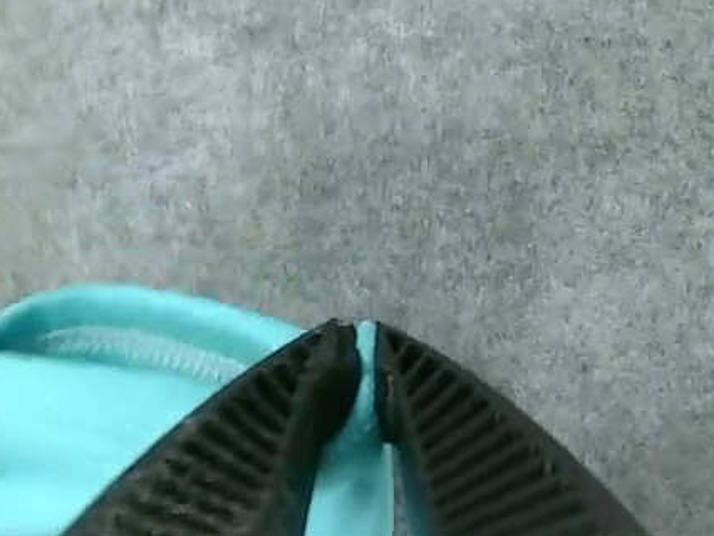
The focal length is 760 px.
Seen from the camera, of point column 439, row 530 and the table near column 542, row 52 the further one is the table near column 542, row 52.
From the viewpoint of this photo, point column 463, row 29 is 23.5 cm away.
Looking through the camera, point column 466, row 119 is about 23.6 cm away.
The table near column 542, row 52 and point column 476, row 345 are 9.4 cm apart.
